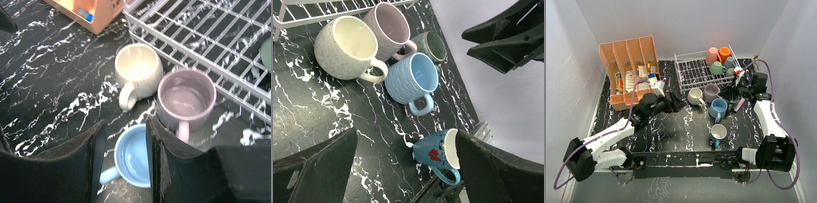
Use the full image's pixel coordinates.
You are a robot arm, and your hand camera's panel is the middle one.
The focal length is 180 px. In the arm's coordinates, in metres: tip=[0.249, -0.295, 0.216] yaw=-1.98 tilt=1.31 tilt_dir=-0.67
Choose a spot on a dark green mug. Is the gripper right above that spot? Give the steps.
Dark green mug: at (434, 45)
Spot straight below the gripper: (322, 150)
Error right in the picture: about 0.203 m
Error up in the picture: about 0.271 m
Picture right, in the arm's axes = (cos(yaw), sin(yaw)) = (cos(-1.98), sin(-1.98)) = (-0.398, -0.917)
Picture up, in the arm's axes = (-sin(yaw), cos(yaw)) = (0.917, -0.398)
Move = error right * picture right + error up * picture up = 0.203 * (-0.398, -0.917) + 0.271 * (0.917, -0.398) = (0.168, -0.294) m
Target = tip + move = (0.249, -0.295) + (0.168, -0.294) = (0.417, -0.589) m
Length of the move = sqrt(0.168^2 + (-0.294)^2) = 0.339 m
Lined up (within 0.02 m)? 0.339 >= 0.02, so no
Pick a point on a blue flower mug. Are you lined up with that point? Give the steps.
Blue flower mug: at (437, 154)
Spot straight below the gripper: (322, 150)
Error right in the picture: about 0.190 m
Error up in the picture: about 0.001 m
Picture right, in the arm's axes = (cos(yaw), sin(yaw)) = (cos(-1.98), sin(-1.98)) = (-0.398, -0.917)
Picture up, in the arm's axes = (-sin(yaw), cos(yaw)) = (0.917, -0.398)
Move = error right * picture right + error up * picture up = 0.190 * (-0.398, -0.917) + 0.001 * (0.917, -0.398) = (-0.075, -0.175) m
Target = tip + move = (0.249, -0.295) + (-0.075, -0.175) = (0.174, -0.470) m
Length of the move = sqrt((-0.075)^2 + (-0.175)^2) = 0.190 m
Lined up (within 0.02 m)? 0.190 >= 0.02, so no
